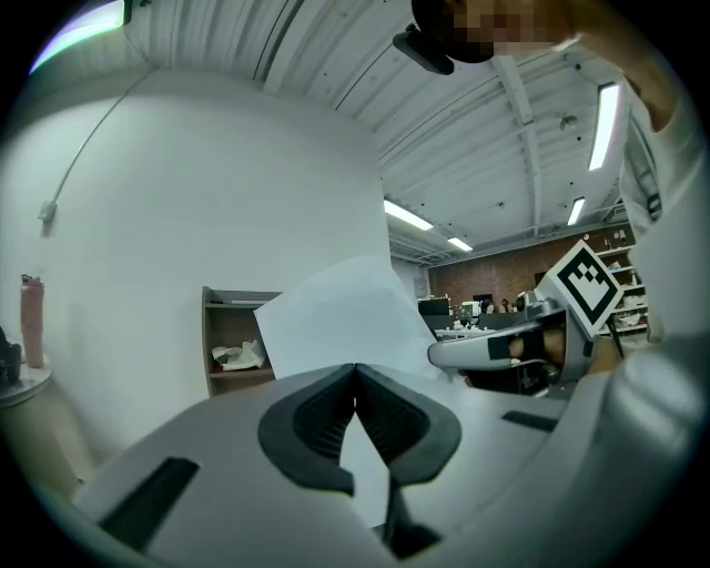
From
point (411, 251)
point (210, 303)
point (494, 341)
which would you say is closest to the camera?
point (494, 341)

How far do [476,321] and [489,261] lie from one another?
2638 millimetres

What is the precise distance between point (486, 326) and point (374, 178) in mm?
2447

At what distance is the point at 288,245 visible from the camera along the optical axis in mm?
720

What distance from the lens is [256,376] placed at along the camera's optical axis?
0.55m

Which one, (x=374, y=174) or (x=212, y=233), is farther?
(x=374, y=174)

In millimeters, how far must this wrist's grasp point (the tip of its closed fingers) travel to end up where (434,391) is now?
54

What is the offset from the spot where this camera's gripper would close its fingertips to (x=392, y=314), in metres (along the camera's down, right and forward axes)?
(-0.021, 0.032, 0.063)

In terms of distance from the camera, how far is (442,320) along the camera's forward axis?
262.3 centimetres

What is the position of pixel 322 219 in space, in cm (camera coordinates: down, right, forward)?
(-34.2, -17.0, 84.0)

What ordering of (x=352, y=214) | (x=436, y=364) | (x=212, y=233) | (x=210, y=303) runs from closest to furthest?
(x=436, y=364) < (x=210, y=303) < (x=212, y=233) < (x=352, y=214)

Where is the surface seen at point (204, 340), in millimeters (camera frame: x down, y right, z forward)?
(167, -444, 384)

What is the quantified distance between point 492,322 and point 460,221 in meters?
2.12

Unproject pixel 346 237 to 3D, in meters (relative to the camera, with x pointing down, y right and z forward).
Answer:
(-0.257, -0.045, 0.916)

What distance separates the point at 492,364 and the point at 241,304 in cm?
59.6

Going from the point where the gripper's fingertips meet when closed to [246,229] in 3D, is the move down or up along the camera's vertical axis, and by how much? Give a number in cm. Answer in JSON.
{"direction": "up", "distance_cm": 28.5}

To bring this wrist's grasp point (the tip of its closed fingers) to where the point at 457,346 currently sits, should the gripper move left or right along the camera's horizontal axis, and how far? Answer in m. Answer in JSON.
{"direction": "right", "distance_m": 0.081}

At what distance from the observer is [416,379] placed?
0.260 ft

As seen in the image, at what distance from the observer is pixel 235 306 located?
1.497 ft

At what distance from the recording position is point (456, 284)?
4598 mm

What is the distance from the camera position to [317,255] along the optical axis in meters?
0.80

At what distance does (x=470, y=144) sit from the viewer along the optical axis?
4.292 feet

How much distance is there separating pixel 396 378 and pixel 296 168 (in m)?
1.04

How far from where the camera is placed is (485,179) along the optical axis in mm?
1778

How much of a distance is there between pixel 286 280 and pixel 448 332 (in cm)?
257.1

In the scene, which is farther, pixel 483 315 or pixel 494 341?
pixel 483 315

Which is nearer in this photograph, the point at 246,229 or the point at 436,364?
the point at 436,364
